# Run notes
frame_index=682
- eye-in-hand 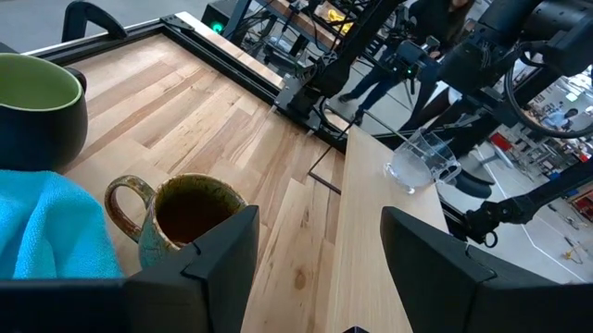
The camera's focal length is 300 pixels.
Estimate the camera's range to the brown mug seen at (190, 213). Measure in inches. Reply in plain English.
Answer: The brown mug seen at (190, 213) appears at a camera distance of 13.5 inches.
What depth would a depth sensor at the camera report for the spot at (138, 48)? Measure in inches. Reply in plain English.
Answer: The distance between the lens and the spot at (138, 48) is 23.6 inches.
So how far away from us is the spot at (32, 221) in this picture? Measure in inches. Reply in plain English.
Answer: The distance between the lens and the spot at (32, 221) is 10.6 inches.
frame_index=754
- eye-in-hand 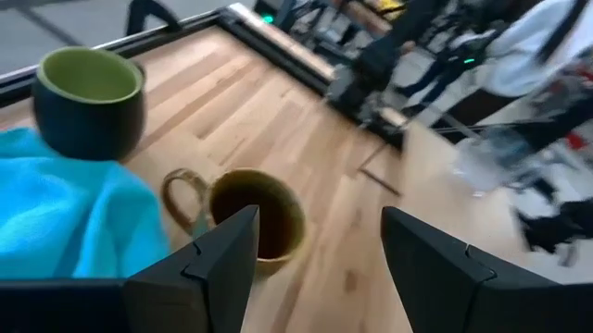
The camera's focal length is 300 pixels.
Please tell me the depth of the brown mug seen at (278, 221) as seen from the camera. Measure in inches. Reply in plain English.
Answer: From the lens, the brown mug seen at (278, 221) is about 12.8 inches away.
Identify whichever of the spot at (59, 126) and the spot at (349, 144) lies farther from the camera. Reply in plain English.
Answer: For the spot at (59, 126) versus the spot at (349, 144), the deeper object is the spot at (349, 144).
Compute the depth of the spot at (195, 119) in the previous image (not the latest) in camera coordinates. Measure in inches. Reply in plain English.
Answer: From the lens, the spot at (195, 119) in the previous image (not the latest) is about 21.8 inches away.
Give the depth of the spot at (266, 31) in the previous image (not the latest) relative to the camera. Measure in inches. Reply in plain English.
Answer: The spot at (266, 31) in the previous image (not the latest) sits 104.9 inches from the camera.
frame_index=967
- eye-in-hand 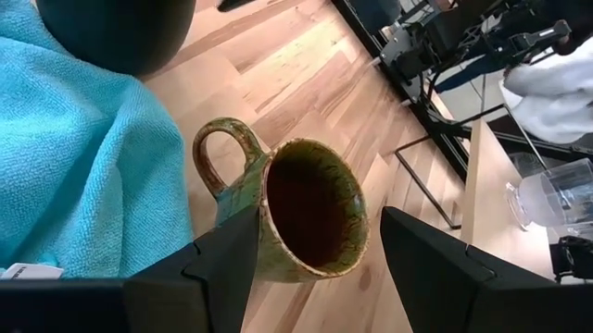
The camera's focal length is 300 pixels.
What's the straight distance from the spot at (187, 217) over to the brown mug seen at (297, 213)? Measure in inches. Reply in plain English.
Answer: The spot at (187, 217) and the brown mug seen at (297, 213) sit about 3.8 inches from each other.
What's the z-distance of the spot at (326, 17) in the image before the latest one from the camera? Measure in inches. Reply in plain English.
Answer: In camera coordinates, the spot at (326, 17) in the image before the latest one has a depth of 109.6 inches.
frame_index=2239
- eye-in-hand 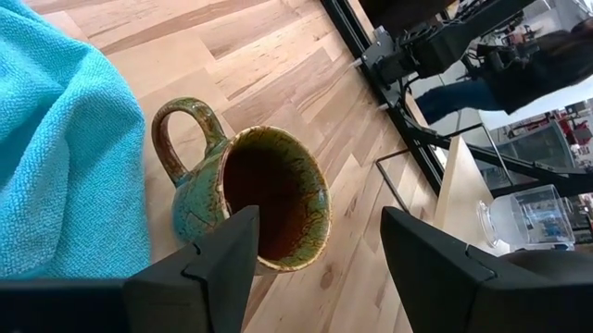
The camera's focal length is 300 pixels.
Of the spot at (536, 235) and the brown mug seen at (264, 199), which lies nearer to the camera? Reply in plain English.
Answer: Weighing the spot at (536, 235) against the brown mug seen at (264, 199) for camera distance, the nearer is the brown mug seen at (264, 199).
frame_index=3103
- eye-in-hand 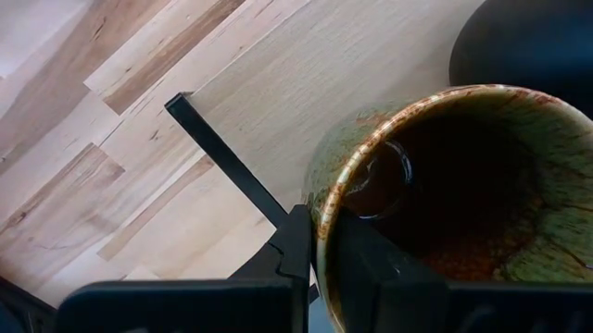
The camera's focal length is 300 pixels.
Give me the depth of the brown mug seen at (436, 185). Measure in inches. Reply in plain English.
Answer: The brown mug seen at (436, 185) has a depth from the camera of 6.4 inches.
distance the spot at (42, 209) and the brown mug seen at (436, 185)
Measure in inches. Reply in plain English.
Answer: In the real scene, the spot at (42, 209) and the brown mug seen at (436, 185) are separated by 15.2 inches, point to point.
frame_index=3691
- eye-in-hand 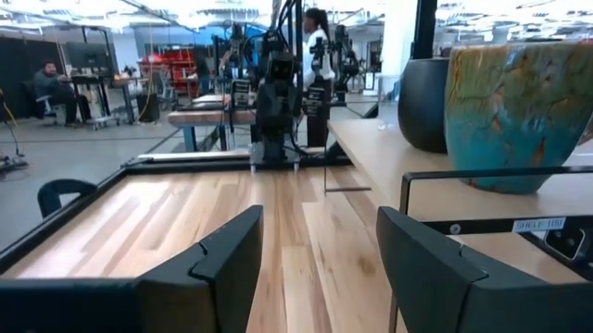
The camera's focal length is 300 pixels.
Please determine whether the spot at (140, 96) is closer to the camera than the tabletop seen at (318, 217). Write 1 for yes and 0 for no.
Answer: 0
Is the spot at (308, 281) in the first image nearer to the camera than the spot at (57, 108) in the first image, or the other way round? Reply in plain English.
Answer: Of the spot at (57, 108) in the first image and the spot at (308, 281) in the first image, the lower depth value goes to the spot at (57, 108) in the first image.
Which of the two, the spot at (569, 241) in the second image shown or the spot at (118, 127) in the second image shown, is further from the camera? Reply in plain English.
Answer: Between the spot at (569, 241) in the second image shown and the spot at (118, 127) in the second image shown, the more distant from the lens is the spot at (569, 241) in the second image shown.
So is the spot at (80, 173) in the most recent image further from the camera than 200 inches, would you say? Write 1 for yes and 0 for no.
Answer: 0
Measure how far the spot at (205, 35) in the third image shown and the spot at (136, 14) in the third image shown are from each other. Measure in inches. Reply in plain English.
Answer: The real-world distance between the spot at (205, 35) in the third image shown and the spot at (136, 14) in the third image shown is approximately 6.4 inches.
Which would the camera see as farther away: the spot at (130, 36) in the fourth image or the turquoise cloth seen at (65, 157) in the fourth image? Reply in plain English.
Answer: Of the spot at (130, 36) in the fourth image and the turquoise cloth seen at (65, 157) in the fourth image, the one sitting further away is the spot at (130, 36) in the fourth image.
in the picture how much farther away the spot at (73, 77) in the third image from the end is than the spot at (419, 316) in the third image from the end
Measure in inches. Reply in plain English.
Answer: The range offset of the spot at (73, 77) in the third image from the end beyond the spot at (419, 316) in the third image from the end is 4.9 inches.
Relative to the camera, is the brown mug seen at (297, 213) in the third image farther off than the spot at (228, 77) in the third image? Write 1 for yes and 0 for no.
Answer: 0
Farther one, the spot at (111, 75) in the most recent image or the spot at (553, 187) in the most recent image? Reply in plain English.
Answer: Comparing how far the spot at (111, 75) in the most recent image and the spot at (553, 187) in the most recent image are from the camera, the farther is the spot at (111, 75) in the most recent image.
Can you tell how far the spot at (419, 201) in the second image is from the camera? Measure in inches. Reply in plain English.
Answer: By my estimate, the spot at (419, 201) in the second image is 13.9 inches from the camera.
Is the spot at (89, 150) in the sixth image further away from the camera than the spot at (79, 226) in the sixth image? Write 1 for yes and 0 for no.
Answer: 1
